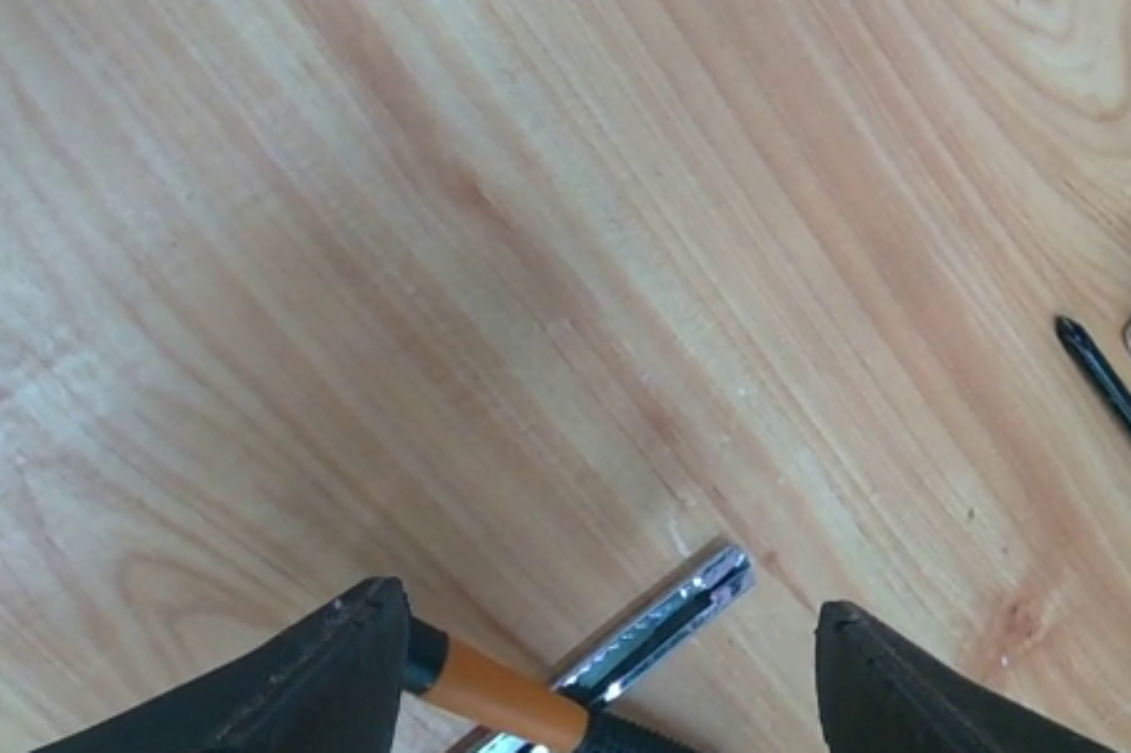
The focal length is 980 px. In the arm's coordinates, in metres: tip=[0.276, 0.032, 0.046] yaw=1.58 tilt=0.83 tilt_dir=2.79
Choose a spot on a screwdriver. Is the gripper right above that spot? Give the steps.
Screwdriver: pixel (451, 672)
Going straight down, the gripper lands at: (539, 572)
Error right in the image ≈ -0.020 m
Error up in the image ≈ -0.013 m
Image right, in the arm's axes = (cos(yaw), sin(yaw)) = (cos(1.58), sin(1.58)) = (-0.009, 1.000)
Image up, in the arm's axes = (-sin(yaw), cos(yaw)) = (-1.000, -0.009)
Move = error right × image right + error up × image up = -0.020 × (-0.009, 1.000) + (-0.013) × (-1.000, -0.009) = (0.013, -0.020) m
Goal = tip + move = (0.276, 0.032) + (0.013, -0.020) = (0.289, 0.012) m
Length of the move = √(0.013² + (-0.020)²) = 0.024 m
Lined up (within 0.02 m)? 0.024 ≥ 0.02, so no
